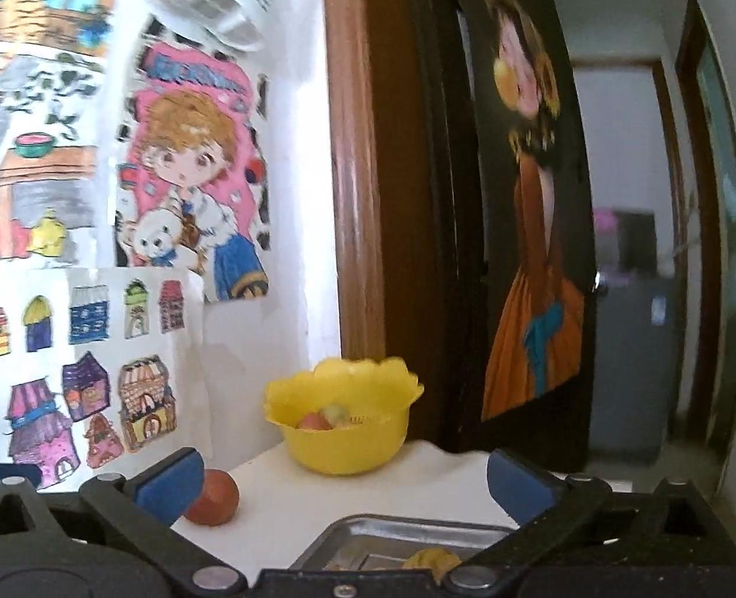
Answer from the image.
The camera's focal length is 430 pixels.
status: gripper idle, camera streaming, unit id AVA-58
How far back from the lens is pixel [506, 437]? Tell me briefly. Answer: Roughly 1032 mm from the viewpoint.
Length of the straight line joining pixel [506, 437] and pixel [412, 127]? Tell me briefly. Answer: Estimated: 759 mm.
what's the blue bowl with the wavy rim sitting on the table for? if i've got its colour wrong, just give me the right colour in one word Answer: yellow
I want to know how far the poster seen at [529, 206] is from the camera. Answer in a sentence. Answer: It's roughly 1060 mm from the lens.
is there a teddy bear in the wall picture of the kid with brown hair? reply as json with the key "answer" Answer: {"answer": "yes"}
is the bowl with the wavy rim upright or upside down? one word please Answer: upright
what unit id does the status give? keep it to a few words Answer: unit id AVA-58
